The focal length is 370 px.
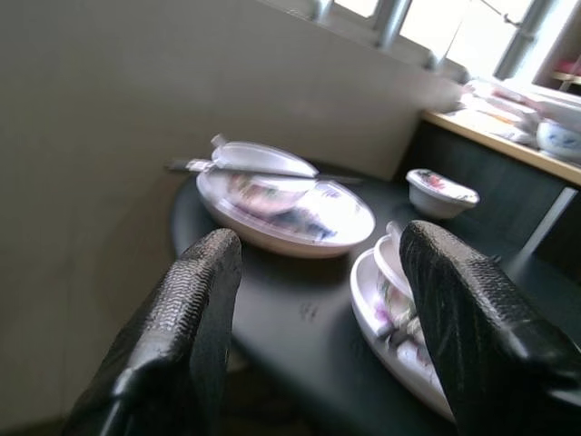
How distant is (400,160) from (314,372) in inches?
30.94

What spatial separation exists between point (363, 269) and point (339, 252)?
46mm

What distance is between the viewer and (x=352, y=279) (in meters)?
0.32

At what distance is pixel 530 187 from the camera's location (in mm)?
737

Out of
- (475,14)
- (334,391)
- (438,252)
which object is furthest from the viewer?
(475,14)

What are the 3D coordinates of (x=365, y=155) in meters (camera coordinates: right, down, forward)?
(0.181, -0.143, 0.879)

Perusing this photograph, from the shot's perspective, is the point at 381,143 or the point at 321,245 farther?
the point at 381,143

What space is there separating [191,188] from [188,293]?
423 mm

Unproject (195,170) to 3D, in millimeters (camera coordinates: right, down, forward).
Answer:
(-96, -46, 372)

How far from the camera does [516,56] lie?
3.712ft

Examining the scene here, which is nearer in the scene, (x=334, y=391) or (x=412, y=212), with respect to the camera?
(x=334, y=391)

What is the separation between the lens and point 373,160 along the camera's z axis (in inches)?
35.46

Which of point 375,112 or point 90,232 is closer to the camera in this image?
point 90,232

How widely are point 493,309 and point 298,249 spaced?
1.014 feet

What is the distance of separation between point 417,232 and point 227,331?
0.174 ft

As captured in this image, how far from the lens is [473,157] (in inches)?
32.20

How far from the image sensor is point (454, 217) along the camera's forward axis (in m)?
0.75

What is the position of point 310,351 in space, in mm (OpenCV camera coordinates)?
(16, 104, 280)

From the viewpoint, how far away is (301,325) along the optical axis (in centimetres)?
30.2

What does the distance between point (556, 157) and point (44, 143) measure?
932 mm

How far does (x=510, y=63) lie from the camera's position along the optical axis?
3.717ft

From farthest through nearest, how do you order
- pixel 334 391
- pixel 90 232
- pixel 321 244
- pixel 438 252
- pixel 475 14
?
pixel 475 14, pixel 90 232, pixel 321 244, pixel 334 391, pixel 438 252

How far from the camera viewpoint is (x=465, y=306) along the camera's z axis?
67 millimetres
